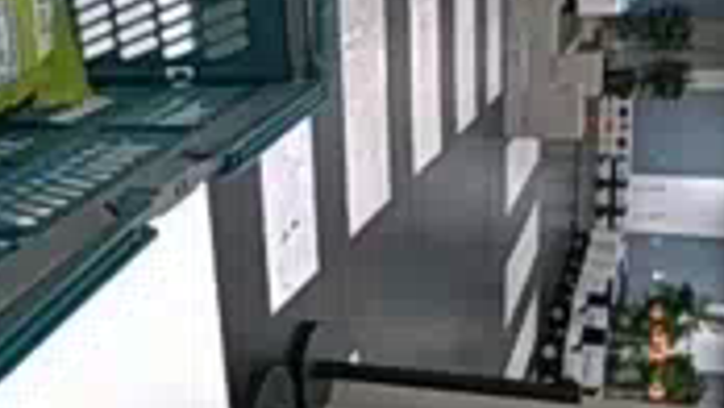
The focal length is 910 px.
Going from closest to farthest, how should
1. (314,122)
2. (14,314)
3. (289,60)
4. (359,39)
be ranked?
1. (14,314)
2. (289,60)
3. (314,122)
4. (359,39)

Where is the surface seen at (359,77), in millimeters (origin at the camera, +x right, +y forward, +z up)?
(-11, 3405, 477)

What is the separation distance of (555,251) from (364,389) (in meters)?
7.869

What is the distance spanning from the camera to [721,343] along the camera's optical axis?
529.25 inches

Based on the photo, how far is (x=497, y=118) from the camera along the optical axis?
6.343m

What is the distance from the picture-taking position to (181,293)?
2.130 feet

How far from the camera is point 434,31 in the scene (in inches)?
176.31

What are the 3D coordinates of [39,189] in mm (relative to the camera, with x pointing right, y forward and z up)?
(-122, 336, 5)

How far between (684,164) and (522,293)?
7146 millimetres

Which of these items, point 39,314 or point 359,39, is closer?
point 39,314

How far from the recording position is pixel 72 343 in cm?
53.0

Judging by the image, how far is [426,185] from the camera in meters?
4.519

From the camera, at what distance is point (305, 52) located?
0.453 meters

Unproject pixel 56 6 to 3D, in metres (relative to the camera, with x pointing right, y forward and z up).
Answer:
(-0.141, 0.411, 0.091)

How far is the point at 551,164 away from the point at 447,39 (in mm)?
5302

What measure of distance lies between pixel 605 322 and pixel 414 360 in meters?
5.932

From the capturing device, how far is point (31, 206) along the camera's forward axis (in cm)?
31.7

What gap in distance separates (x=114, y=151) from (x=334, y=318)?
116.12 inches

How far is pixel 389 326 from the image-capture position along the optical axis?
4.001 meters

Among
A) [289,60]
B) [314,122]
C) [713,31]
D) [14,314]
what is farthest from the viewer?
[713,31]

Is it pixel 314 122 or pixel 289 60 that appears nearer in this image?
pixel 289 60

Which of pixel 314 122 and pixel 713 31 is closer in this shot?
pixel 314 122

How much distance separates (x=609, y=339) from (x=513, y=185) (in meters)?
3.710
